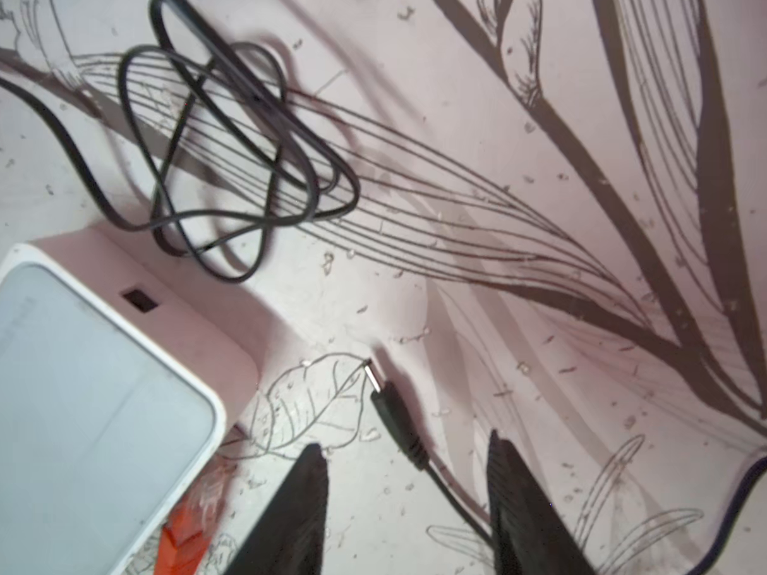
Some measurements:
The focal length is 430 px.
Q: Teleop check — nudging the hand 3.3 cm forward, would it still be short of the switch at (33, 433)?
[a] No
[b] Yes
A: a
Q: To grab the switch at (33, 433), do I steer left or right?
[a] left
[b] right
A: a
